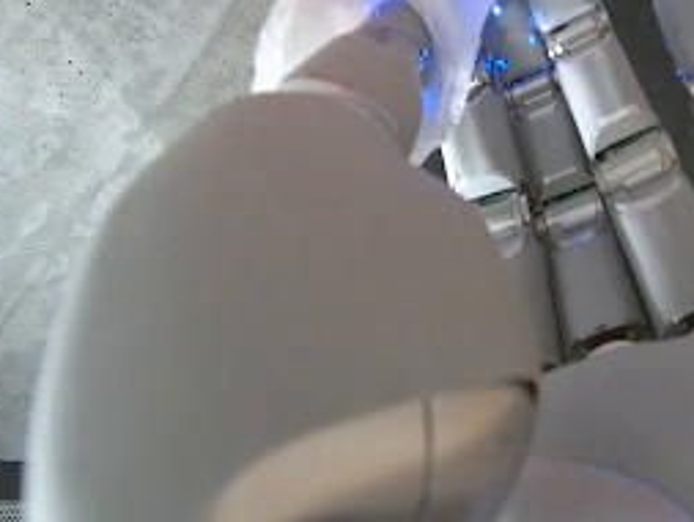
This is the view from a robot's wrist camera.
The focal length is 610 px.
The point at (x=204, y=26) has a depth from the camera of 0.945 m.
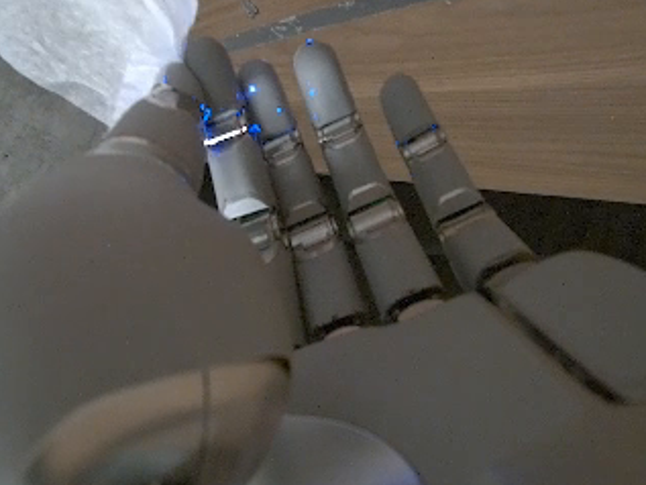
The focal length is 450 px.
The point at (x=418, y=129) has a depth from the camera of 0.136 m.
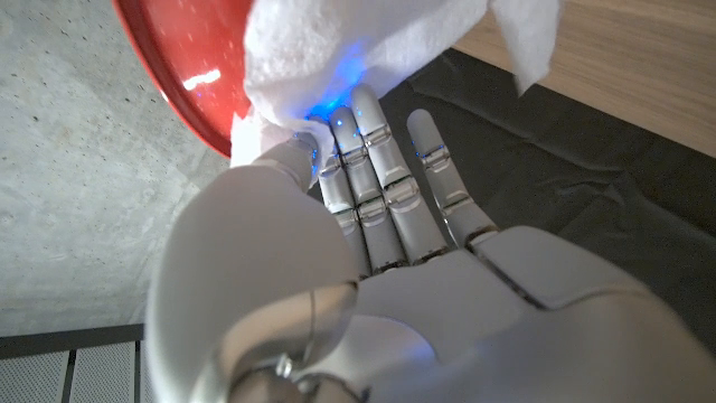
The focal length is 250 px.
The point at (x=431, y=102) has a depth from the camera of 0.539 m.
